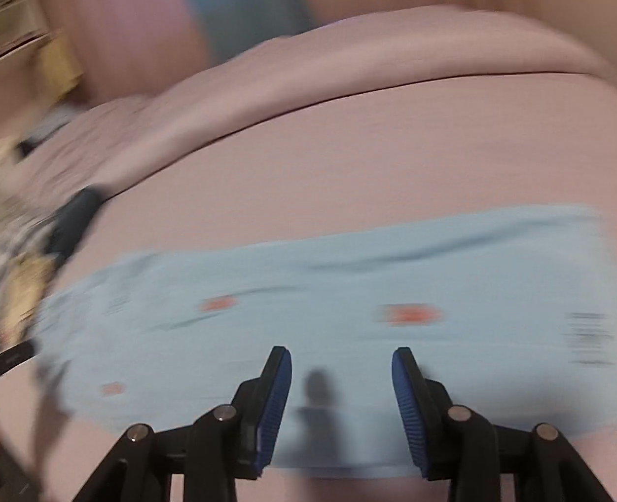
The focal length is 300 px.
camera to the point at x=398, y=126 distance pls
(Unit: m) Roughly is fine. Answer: 0.35
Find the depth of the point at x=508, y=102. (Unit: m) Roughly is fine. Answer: 0.32
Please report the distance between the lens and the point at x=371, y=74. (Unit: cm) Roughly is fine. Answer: 44
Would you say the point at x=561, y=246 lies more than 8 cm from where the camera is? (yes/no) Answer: yes
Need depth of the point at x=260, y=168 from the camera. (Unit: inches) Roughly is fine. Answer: 15
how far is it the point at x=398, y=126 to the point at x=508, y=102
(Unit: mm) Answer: 177
